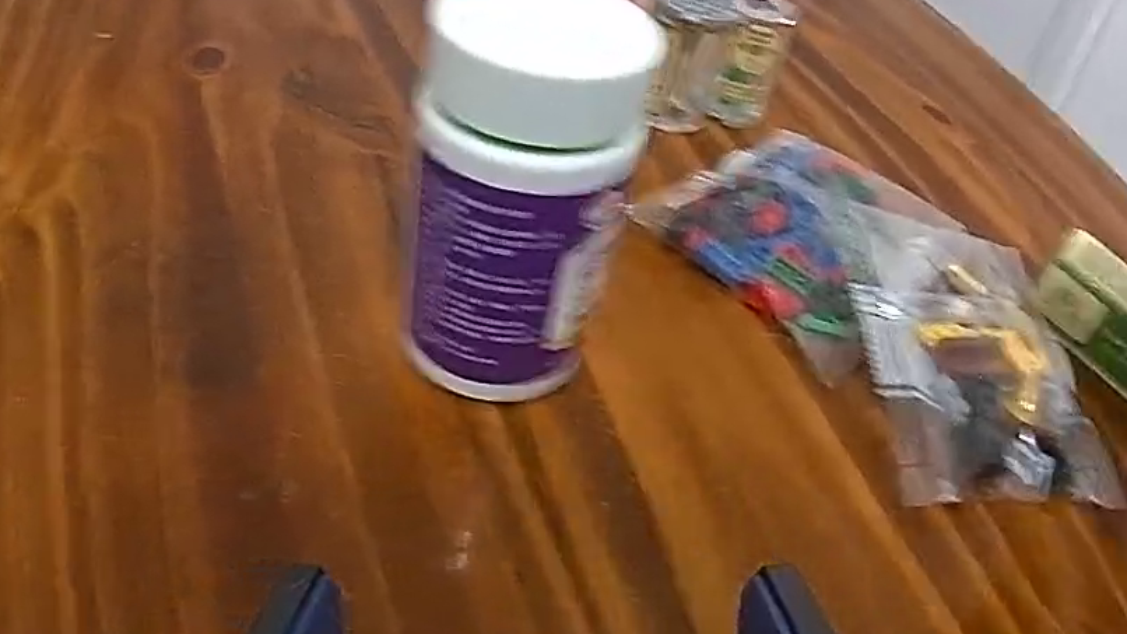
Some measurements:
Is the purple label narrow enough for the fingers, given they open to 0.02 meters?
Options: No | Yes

No

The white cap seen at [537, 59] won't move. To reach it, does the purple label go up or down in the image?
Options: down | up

up

